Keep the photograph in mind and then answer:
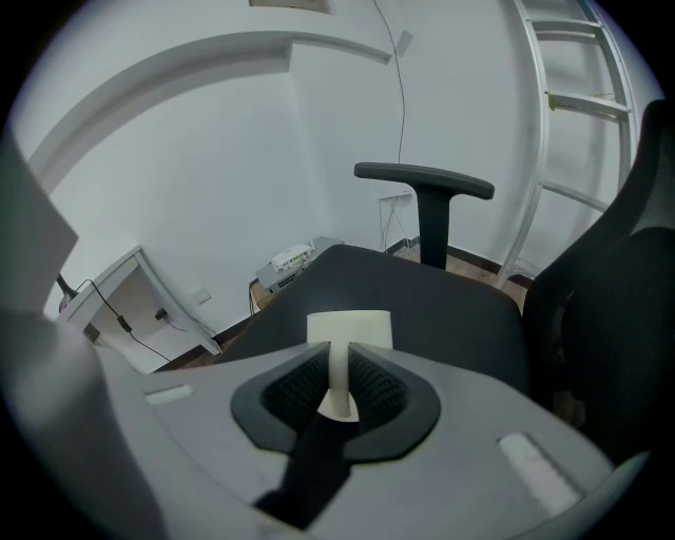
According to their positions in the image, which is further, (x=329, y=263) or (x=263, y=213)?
(x=263, y=213)

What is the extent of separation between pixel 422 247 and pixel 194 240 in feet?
2.944

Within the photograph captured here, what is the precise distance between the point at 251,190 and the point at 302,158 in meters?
0.300

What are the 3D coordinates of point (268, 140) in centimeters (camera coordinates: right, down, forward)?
(-33.9, -58.8, 58.7)

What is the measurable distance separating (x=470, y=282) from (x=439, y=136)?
0.953 m

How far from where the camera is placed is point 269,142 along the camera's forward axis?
1.949 feet

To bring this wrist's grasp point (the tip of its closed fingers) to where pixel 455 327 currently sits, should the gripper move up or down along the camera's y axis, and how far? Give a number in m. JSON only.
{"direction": "down", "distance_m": 0.038}

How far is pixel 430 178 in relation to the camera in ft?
0.693

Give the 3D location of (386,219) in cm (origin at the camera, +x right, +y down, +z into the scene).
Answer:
(30.8, -32.1, 103.8)

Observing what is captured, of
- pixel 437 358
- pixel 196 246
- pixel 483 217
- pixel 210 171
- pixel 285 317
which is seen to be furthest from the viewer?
pixel 483 217

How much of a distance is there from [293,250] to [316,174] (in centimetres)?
42.6

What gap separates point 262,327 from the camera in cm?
24.5

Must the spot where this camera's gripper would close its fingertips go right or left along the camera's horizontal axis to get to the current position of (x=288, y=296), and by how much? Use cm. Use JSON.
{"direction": "left", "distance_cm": 9.3}

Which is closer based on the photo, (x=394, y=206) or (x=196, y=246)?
(x=196, y=246)

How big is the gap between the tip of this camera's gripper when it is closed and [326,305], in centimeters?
15.9

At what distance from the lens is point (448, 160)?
723mm

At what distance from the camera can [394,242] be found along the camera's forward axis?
114.7cm

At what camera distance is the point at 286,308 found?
270mm

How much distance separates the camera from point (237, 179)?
593mm

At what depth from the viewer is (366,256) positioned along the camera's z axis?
13.33 inches

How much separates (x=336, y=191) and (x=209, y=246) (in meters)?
0.723

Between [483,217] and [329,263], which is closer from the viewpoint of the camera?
[329,263]

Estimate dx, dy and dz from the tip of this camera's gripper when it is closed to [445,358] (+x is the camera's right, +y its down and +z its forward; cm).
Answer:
(14.6, 6.9, 6.6)

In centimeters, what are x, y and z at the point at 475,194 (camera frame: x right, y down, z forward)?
(20.2, -10.9, 18.6)

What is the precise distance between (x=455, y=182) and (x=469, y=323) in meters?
0.216

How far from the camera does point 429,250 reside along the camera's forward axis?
29.5 centimetres

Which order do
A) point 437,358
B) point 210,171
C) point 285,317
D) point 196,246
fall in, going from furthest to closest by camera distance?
point 196,246 > point 210,171 > point 285,317 > point 437,358
